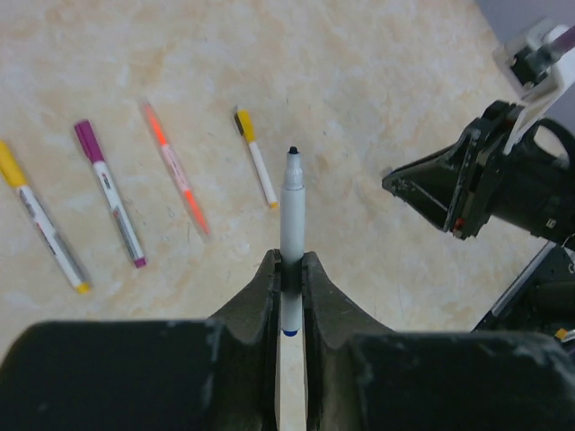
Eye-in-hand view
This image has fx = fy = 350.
Question: How much farther off is point (335,142) than point (217,397)? In mm, please. Number only.
Answer: 383

Question: distance camera point (4,130)
In mm, please. Number only.
Answer: 291

Question: Give the depth of point (149,180) relative to the camera. In mm, please. Number only.
Answer: 328

Question: Point (455,268) is it farther from camera than point (69,82)?
Answer: Yes.

Question: Any idea how far point (4,130) is from point (217,397)? In mm, please. Number only.
Answer: 360

Question: Measure how far point (335,142) and point (69,82) are from each other. In mm, please. Number only.
Answer: 275

Question: Where along the depth axis is point (13,133), counting from the camera? In mm, please. Number only.
Answer: 293

